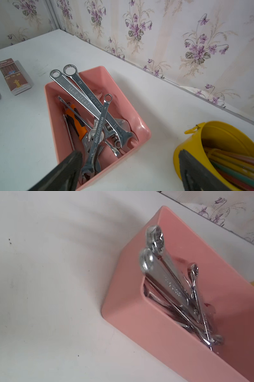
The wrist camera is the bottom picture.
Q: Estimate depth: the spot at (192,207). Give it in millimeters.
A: 645 millimeters from the camera.
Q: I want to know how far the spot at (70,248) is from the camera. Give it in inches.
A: Looks like 12.6 inches.
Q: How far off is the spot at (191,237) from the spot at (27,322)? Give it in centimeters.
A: approx 26.5 centimeters
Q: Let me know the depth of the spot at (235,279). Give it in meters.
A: Roughly 0.419 meters from the viewpoint.
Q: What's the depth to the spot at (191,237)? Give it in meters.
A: It's 0.367 meters away.
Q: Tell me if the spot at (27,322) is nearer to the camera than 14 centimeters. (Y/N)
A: N.
